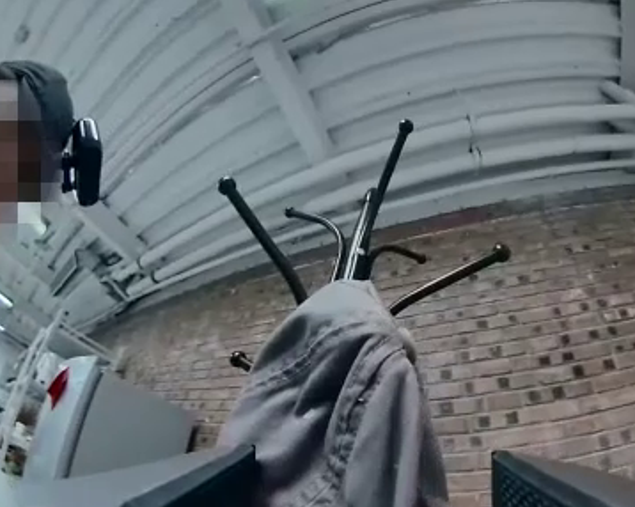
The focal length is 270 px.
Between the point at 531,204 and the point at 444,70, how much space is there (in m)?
0.85

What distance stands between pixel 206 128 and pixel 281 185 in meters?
0.69

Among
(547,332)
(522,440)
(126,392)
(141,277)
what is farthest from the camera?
(141,277)

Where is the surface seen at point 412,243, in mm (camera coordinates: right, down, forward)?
(476, -60, 1312)

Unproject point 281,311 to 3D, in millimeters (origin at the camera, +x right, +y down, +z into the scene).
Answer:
(-197, 299, 1403)

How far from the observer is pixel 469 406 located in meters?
0.67

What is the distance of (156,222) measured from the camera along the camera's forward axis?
2.19 m

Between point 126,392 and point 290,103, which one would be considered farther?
point 290,103

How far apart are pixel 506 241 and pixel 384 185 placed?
3.311 feet

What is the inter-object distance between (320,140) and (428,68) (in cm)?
68.9

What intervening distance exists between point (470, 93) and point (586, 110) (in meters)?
0.61

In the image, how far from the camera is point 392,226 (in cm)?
148.7

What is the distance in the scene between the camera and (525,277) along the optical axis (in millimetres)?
890

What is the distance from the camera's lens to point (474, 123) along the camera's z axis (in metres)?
1.05

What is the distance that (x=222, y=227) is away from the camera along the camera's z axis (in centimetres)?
178.0

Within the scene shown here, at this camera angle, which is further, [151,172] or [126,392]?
[151,172]

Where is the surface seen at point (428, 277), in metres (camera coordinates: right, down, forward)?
(0.488, 0.096, 1.118)

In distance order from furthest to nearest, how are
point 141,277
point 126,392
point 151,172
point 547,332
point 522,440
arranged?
point 141,277, point 151,172, point 126,392, point 547,332, point 522,440

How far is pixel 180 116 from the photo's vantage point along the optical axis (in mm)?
1591

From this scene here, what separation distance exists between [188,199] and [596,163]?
258.4 cm

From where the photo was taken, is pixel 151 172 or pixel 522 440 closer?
pixel 522 440

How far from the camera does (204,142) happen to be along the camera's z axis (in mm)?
1698

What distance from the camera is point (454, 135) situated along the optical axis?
1.10 m
